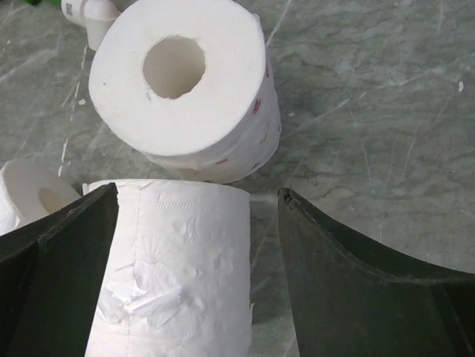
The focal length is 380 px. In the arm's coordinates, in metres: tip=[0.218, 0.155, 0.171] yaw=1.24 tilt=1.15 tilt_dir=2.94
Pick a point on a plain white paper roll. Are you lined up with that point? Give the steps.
Plain white paper roll: pixel (25, 193)
Where the gripper would land, going straight down: (242, 215)
Gap right in the picture ≈ -0.148 m
Gap up in the picture ≈ 0.017 m
Picture right, in the arm's axes = (cos(yaw), sin(yaw)) = (cos(1.24), sin(1.24)) = (0.325, 0.946)
Picture up, in the arm's axes = (-sin(yaw), cos(yaw)) = (-0.946, 0.325)
Move = gap right × picture right + gap up × picture up = -0.148 × (0.325, 0.946) + 0.017 × (-0.946, 0.325) = (-0.064, -0.134) m
Target = tip + move = (0.218, 0.155) + (-0.064, -0.134) = (0.154, 0.021) m
Length of the move = √((-0.064)² + (-0.134)²) = 0.148 m
Lined up (within 0.02 m)? 0.148 ≥ 0.02, so no
